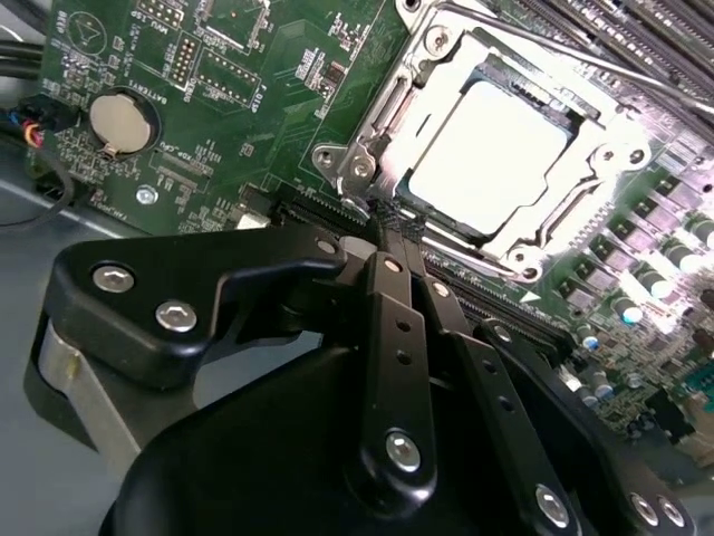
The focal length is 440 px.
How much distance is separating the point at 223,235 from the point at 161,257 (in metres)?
0.017

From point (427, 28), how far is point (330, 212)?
0.070m

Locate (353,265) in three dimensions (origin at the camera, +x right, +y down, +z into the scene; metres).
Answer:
(-0.001, 0.000, 0.121)

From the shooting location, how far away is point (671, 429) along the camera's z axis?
0.199m

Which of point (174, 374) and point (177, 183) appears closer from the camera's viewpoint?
point (174, 374)

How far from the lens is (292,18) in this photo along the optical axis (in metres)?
0.135

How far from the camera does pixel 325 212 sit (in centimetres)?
16.6

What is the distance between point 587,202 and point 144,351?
15.2cm

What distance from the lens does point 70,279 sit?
69 millimetres

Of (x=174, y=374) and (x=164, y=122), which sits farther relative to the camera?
(x=164, y=122)

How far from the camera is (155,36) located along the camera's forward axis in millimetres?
139

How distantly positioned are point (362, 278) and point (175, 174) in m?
0.090

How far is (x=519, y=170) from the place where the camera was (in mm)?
150

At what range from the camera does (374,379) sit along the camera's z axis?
7.3 centimetres

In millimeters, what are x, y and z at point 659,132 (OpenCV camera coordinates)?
(104, -45, 149)

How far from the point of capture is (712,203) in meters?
0.162

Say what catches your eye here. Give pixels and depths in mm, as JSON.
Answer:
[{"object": "round coin battery", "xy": [118, 124], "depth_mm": 148}, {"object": "cpu cover", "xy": [597, 139], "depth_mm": 145}]

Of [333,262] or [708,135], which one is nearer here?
[333,262]
